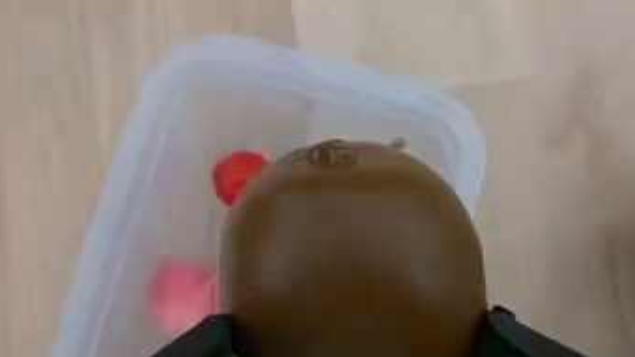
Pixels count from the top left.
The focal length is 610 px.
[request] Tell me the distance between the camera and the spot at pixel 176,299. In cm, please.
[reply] 22.5 centimetres
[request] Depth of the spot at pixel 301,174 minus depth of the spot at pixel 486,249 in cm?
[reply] -14.0 centimetres
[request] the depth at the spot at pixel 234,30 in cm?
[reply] 27.3 centimetres
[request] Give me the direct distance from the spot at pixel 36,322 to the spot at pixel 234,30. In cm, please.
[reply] 15.5 centimetres
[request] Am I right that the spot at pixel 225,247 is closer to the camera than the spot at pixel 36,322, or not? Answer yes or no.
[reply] Yes
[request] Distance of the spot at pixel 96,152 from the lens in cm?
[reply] 26.7 centimetres
